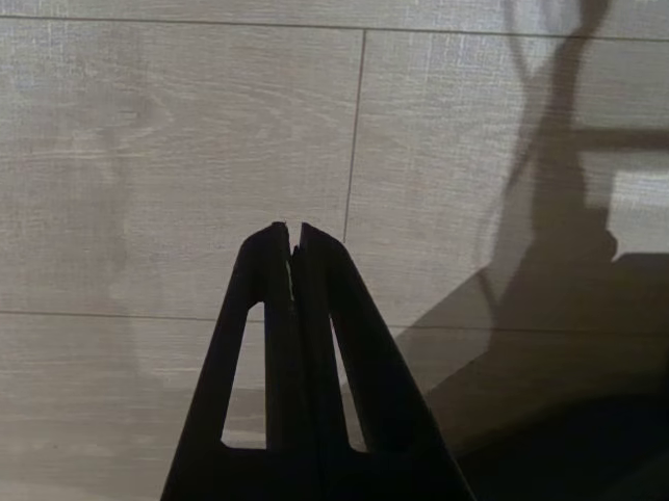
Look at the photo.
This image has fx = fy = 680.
The distance from the camera to the point at column 483, row 266 comes out to 19 inches.
The estimated distance from the point at column 551, row 40 to the point at column 481, row 242 is 5 inches.
The segment joining the point at column 161, row 306 and the point at column 551, row 147 has a length of 11 inches.
Measured from the camera, the point at column 404, row 138 is 17 inches away.
Along the camera's viewing axis, the point at column 551, row 147 is 18 inches out.
